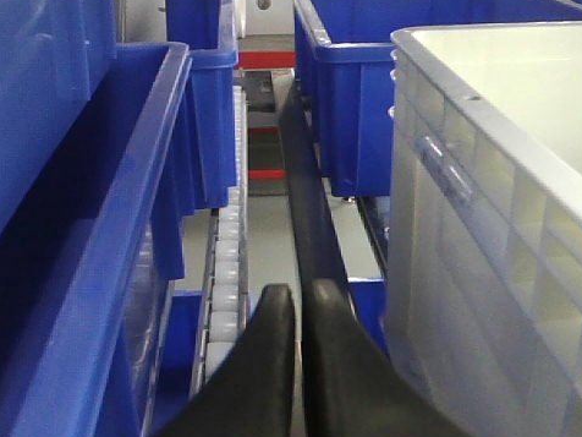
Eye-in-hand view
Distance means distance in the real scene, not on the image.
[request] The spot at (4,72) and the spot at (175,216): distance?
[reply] About 21.3 cm
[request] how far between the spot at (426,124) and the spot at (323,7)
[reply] About 73.5 cm
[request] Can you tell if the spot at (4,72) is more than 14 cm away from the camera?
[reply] Yes
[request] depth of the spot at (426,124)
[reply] About 30.8 cm
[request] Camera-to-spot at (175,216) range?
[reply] About 46.6 cm
